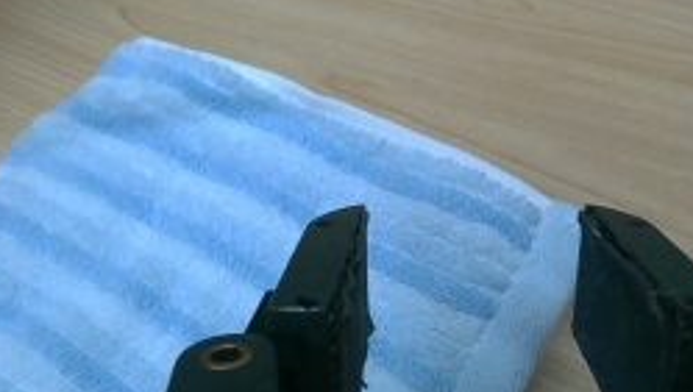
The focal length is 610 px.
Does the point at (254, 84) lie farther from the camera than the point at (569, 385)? Yes
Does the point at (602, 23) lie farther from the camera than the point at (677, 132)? Yes
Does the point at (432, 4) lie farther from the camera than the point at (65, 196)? Yes
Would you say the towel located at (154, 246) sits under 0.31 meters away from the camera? Yes
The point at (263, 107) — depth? That's 0.166 meters.
